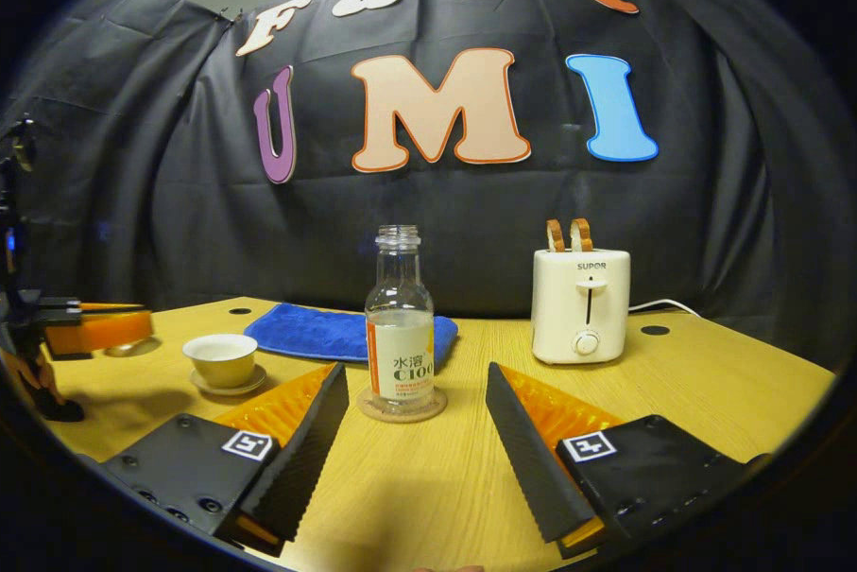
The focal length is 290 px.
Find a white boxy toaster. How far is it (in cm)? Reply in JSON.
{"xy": [581, 277], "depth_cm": 32.5}
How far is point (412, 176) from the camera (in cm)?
56.4
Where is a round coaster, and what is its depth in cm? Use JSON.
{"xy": [368, 407], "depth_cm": 24.4}
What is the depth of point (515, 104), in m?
0.484
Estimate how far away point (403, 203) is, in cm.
58.0
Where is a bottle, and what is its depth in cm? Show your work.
Pixel: (397, 303)
Edges: (367, 320), (432, 318)
Apparent span = sqrt((432 - 367)**2 + (320 - 318)**2) = 65 px
Real span ~ 5.9 cm
Depth = focal length * real span / apparent span = 290 * 5.9 / 65 = 26.3 cm
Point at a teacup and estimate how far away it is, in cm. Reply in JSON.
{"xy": [220, 362], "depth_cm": 21.8}
